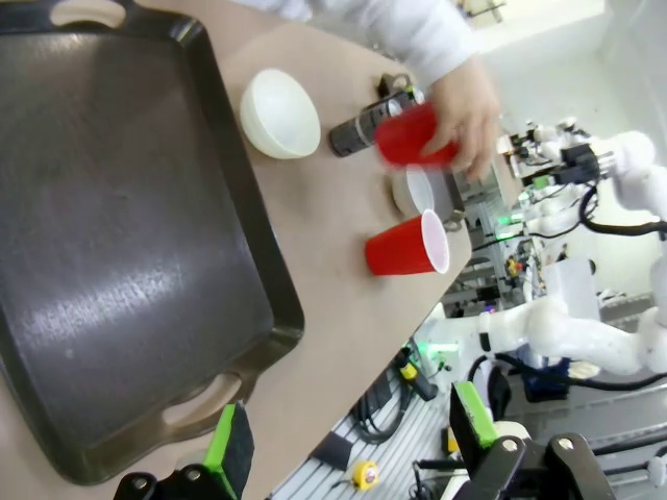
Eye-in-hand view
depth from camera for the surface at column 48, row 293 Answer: 0.212 meters
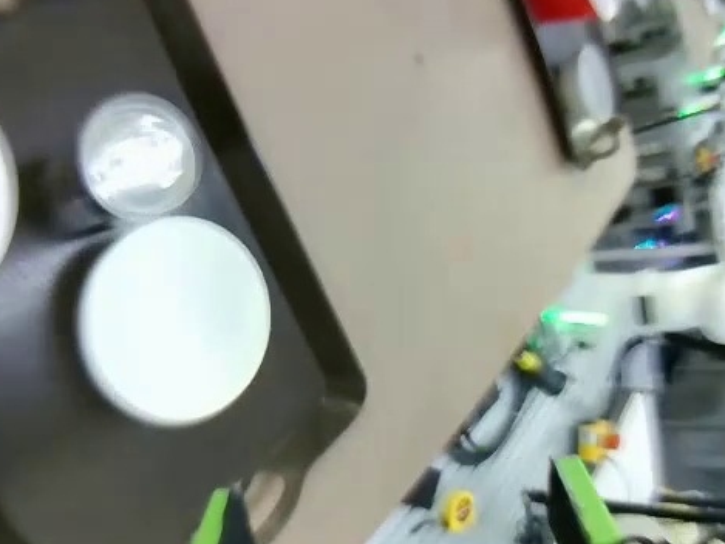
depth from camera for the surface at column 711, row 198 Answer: 2.291 meters
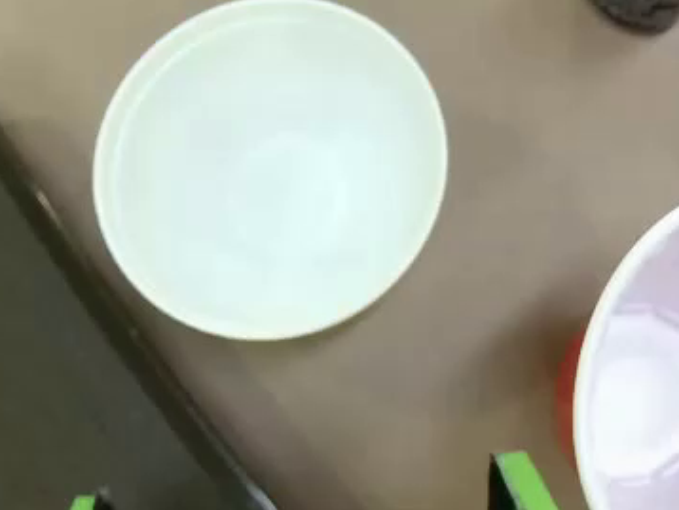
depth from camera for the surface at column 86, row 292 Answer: 0.250 meters
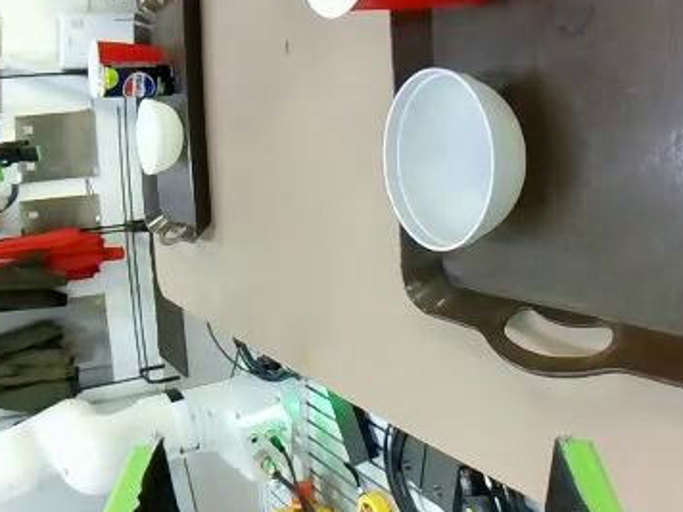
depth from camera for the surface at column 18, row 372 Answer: 3.839 meters
